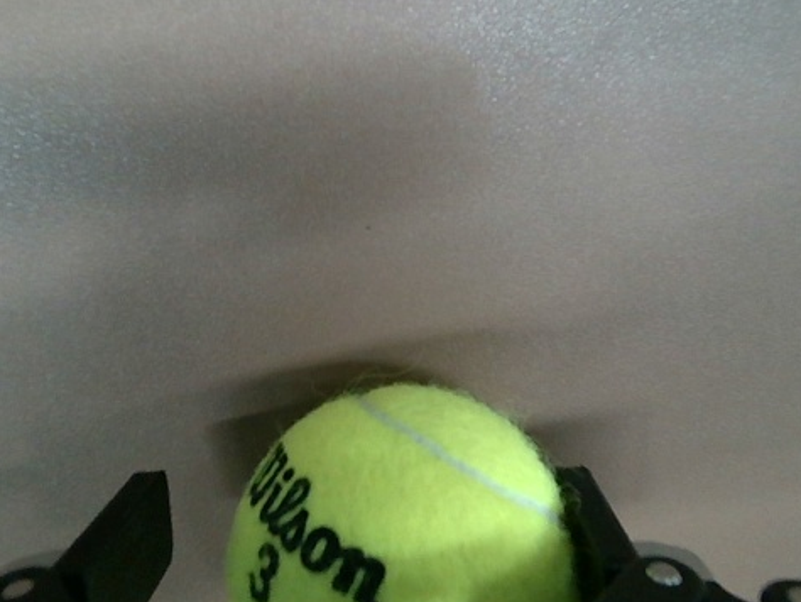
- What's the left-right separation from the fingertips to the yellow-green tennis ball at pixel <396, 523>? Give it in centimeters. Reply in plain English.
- Roughly 0.9 cm to the right for the yellow-green tennis ball at pixel <396, 523>.
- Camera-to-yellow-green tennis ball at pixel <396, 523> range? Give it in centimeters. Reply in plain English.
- The camera is 11.0 cm from the yellow-green tennis ball at pixel <396, 523>.
